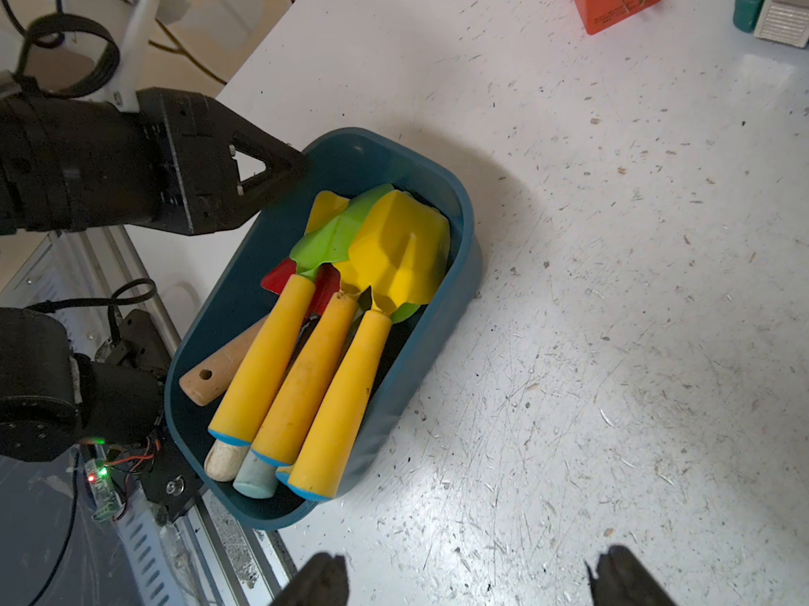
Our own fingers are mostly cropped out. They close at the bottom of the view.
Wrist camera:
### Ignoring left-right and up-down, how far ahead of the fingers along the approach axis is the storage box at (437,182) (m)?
0.215

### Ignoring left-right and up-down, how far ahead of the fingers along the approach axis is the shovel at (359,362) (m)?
0.150

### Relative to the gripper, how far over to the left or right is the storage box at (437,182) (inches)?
0.7 left

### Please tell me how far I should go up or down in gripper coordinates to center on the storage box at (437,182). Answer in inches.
2.4 up

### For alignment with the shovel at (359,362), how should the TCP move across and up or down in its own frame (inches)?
2.5 left and 1.1 down

